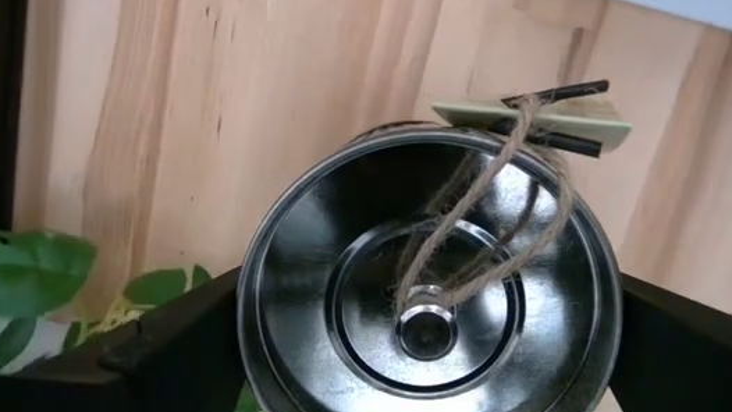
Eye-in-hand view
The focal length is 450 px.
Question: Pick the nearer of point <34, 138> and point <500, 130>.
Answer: Point <500, 130> sits closer.

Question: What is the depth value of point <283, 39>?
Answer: Roughly 203 millimeters from the viewpoint.

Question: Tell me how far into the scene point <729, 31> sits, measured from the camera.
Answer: Approximately 189 millimeters.

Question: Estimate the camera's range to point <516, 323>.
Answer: 88 millimeters, roughly.

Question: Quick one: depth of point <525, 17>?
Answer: Roughly 195 millimeters.

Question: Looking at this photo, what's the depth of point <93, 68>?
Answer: It's 211 millimeters away.

